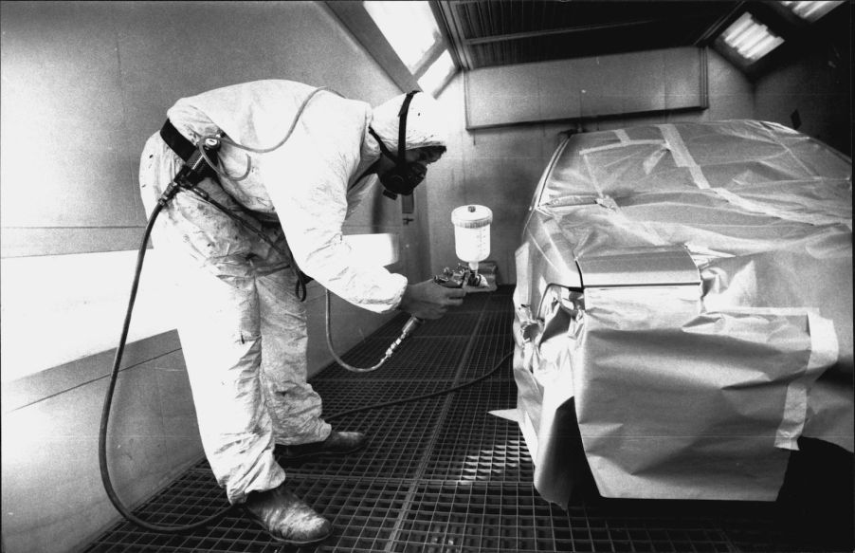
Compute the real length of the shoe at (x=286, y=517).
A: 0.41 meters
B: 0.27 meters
B: 0.27 meters
